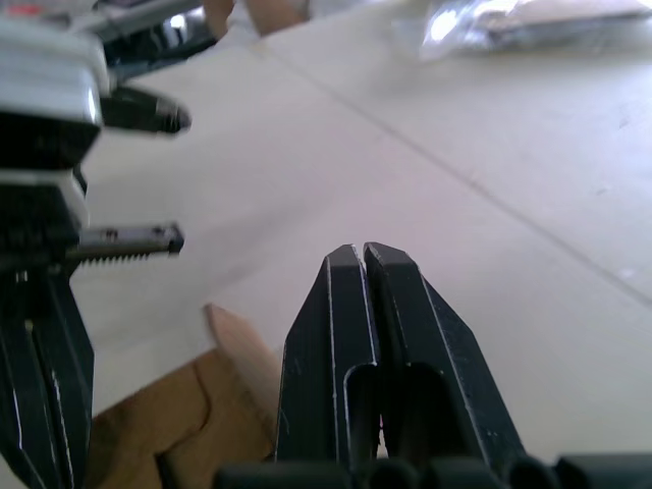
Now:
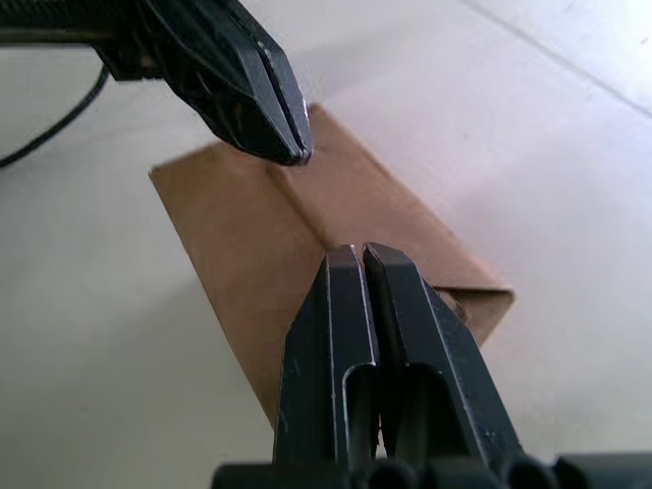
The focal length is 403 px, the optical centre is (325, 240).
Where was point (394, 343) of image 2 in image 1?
on the gripper
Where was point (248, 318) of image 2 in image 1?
out of view
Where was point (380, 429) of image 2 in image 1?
on the gripper
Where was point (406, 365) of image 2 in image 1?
on the gripper
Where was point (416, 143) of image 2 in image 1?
hidden
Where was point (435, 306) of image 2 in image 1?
on the gripper
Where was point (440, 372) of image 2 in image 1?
on the gripper
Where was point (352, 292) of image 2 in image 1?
on the gripper
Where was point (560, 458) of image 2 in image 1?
on the gripper
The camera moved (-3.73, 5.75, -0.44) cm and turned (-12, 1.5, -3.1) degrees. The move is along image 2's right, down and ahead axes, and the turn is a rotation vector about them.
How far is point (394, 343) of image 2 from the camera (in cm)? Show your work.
Same point in image 1: it moves with the camera, so can't triangulate
Depth ≈ 6.5 cm
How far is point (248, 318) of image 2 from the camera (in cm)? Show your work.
Same point in image 1: out of view, so can't triangulate
Depth ≈ 10.9 cm
